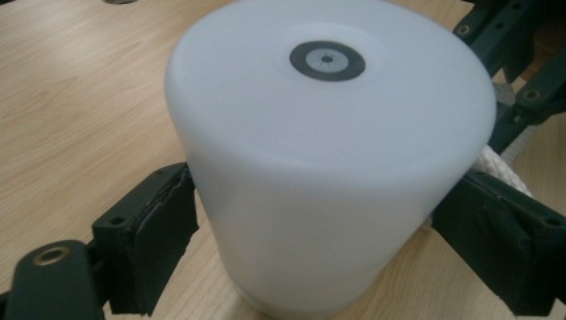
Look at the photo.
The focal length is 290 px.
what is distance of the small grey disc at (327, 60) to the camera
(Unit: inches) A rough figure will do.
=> 3 inches
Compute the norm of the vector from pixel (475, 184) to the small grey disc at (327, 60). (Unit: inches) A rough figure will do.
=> 2 inches
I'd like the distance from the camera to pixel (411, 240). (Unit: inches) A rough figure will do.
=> 7 inches
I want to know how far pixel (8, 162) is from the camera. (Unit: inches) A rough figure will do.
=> 8 inches
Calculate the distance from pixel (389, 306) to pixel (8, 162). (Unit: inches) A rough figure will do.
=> 10 inches
